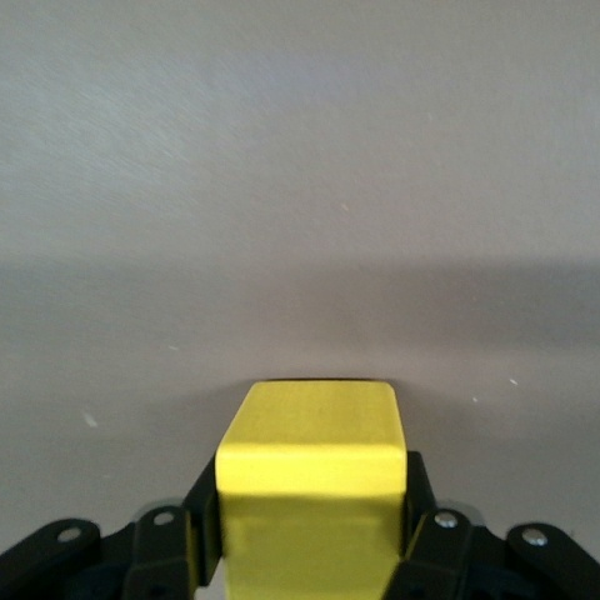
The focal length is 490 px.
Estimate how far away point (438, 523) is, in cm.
11.3
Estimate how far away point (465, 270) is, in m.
0.169
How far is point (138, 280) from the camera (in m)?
0.169
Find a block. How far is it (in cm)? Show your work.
Position in the image: (310, 481)
Edge pixels: (216, 489), (406, 489)
Size in pixels = 406 - 216 = 190 px
Actual size ~ 5.1 cm
Depth = focal length * actual size / size in pixels = 490 * 5.1 / 190 = 13.2 cm
